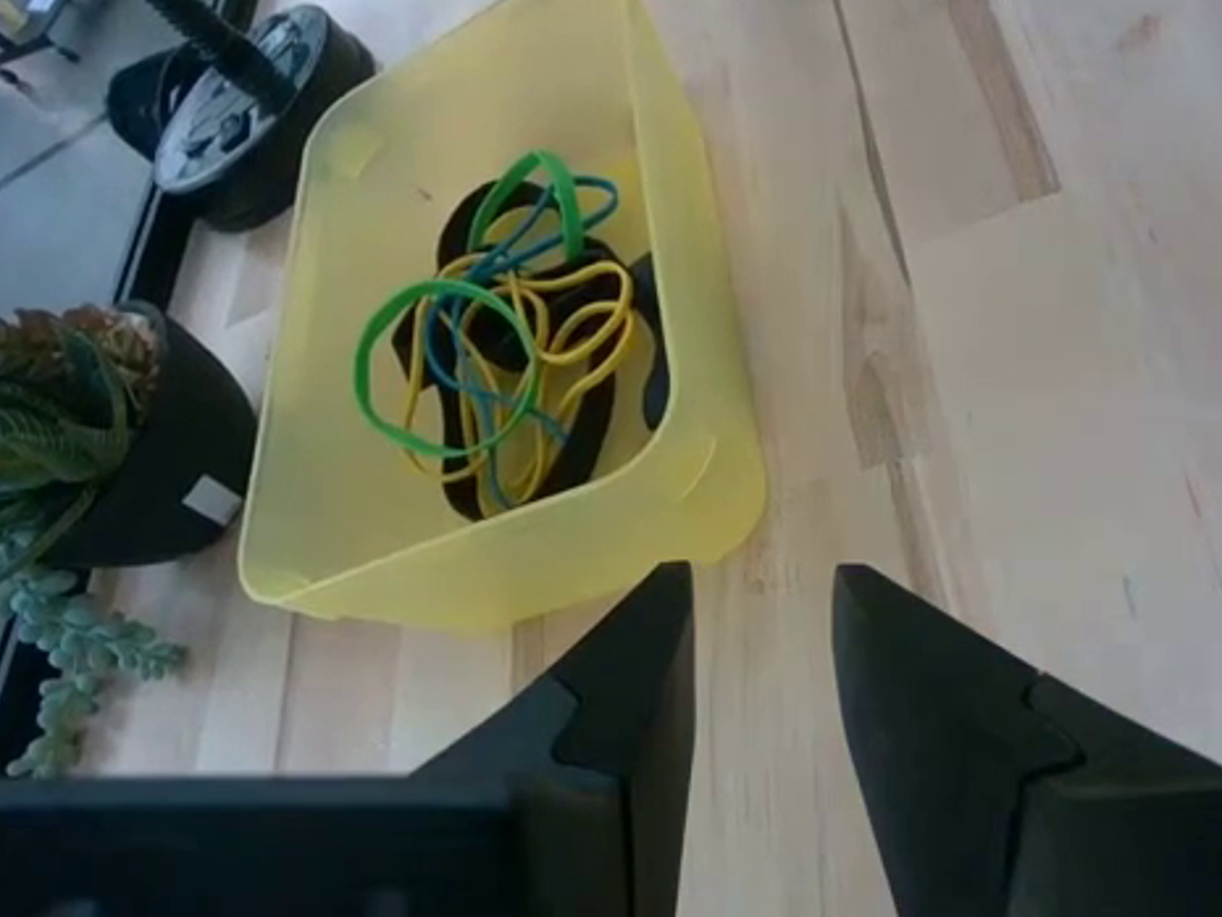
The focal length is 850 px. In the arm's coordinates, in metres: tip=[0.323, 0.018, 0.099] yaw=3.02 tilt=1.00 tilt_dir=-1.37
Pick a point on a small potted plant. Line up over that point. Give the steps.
Small potted plant: pixel (53, 458)
Where the gripper would land: (936, 759)
Error right in the image ≈ -0.232 m
Error up in the image ≈ 0.094 m
Image right, in the arm's axes = (cos(yaw), sin(yaw)) = (cos(3.02), sin(3.02)) = (-0.993, 0.121)
Image up, in the arm's axes = (-sin(yaw), cos(yaw)) = (-0.121, -0.993)
Move = error right × image right + error up × image up = -0.232 × (-0.993, 0.121) + 0.094 × (-0.121, -0.993) = (0.219, -0.121) m
Goal = tip + move = (0.323, 0.018) + (0.219, -0.121) = (0.542, -0.103) m
Distance to move = √(0.219² + (-0.121)²) = 0.250 m
Already lined up (within 0.02 m)? 0.250 ≥ 0.02, so no
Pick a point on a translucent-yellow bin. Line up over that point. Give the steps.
Translucent-yellow bin: pixel (550, 77)
Where the gripper would land: (936, 759)
Error right in the image ≈ -0.084 m
Error up in the image ≈ 0.223 m
Image right, in the arm's axes = (cos(yaw), sin(yaw)) = (cos(3.02), sin(3.02)) = (-0.993, 0.121)
Image up, in the arm's axes = (-sin(yaw), cos(yaw)) = (-0.121, -0.993)
Move = error right × image right + error up × image up = -0.084 × (-0.993, 0.121) + 0.223 × (-0.121, -0.993) = (0.056, -0.232) m
Goal = tip + move = (0.323, 0.018) + (0.056, -0.232) = (0.379, -0.214) m
Distance to move = √(0.056² + (-0.232)²) = 0.239 m
Already lined up (within 0.02 m)? 0.239 ≥ 0.02, so no
